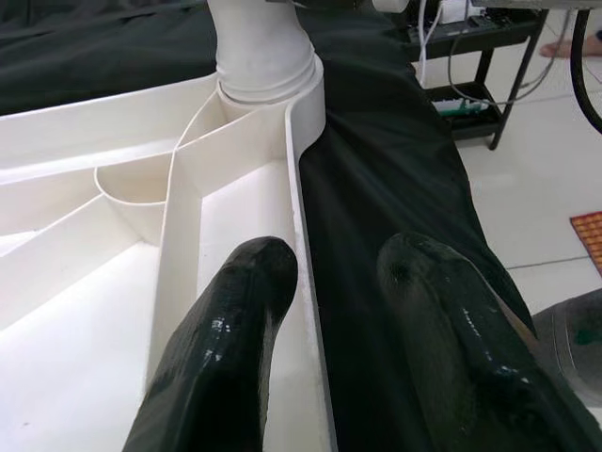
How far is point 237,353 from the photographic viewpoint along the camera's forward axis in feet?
0.196

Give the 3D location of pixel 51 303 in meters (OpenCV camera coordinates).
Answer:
(-0.125, 0.038, 0.189)

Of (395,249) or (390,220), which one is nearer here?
(395,249)

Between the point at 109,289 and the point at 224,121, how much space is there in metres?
0.114

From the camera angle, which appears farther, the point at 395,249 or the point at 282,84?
the point at 282,84

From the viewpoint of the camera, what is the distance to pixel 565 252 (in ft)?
2.828

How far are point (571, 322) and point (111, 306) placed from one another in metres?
0.345

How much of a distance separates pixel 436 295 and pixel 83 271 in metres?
0.186

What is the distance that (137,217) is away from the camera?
0.195 m

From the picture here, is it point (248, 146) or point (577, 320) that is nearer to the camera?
point (248, 146)

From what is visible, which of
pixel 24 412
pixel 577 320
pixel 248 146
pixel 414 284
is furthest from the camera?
pixel 577 320

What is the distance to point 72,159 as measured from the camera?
25.7 centimetres

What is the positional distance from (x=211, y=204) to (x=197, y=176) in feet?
0.057

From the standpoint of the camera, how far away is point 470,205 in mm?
191

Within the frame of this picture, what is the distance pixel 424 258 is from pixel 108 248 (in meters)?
0.174

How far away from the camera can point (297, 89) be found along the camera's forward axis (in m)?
0.205

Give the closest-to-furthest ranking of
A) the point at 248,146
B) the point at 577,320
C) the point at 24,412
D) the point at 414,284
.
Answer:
1. the point at 414,284
2. the point at 24,412
3. the point at 248,146
4. the point at 577,320

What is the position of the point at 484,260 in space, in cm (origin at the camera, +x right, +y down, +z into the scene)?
(7.9, 1.4, 16.7)

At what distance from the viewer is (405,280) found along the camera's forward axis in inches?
3.26

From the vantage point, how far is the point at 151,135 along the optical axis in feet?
0.836

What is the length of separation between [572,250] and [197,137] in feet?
3.054

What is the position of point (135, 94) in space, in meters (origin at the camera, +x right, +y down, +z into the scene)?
(-0.106, -0.084, 0.240)

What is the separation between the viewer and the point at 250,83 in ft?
0.662
